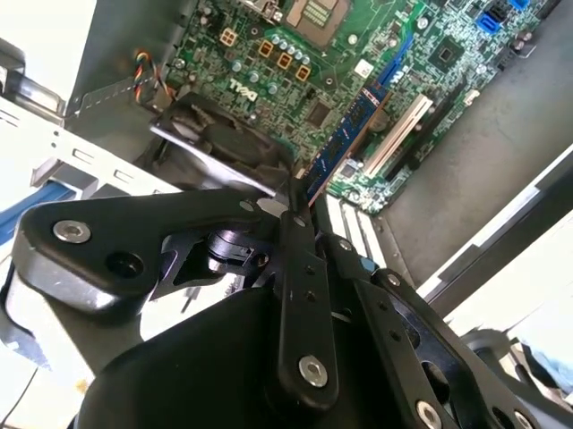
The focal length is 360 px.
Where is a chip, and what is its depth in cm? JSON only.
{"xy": [320, 111], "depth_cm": 32.2}
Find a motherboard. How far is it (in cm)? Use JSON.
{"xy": [285, 64], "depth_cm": 30.0}
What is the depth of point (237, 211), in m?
0.111
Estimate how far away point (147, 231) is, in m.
0.081
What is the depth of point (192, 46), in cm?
29.7
